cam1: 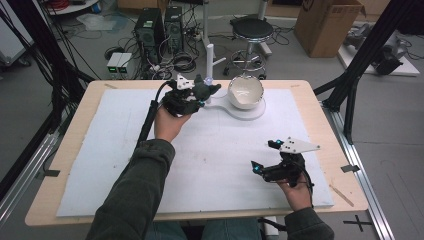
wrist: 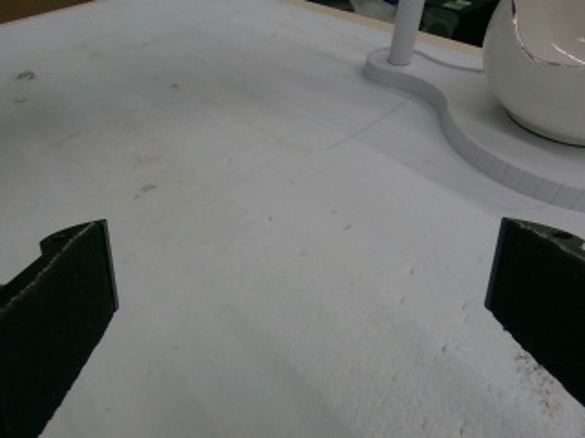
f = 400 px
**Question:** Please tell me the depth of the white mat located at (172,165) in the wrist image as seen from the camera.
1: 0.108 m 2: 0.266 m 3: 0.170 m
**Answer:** 2: 0.266 m

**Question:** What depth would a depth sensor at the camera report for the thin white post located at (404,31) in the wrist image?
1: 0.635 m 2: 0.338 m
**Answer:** 2: 0.338 m

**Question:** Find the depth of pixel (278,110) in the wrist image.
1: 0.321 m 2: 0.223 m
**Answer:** 1: 0.321 m

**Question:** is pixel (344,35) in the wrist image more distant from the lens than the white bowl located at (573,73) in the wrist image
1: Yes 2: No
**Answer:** 1: Yes

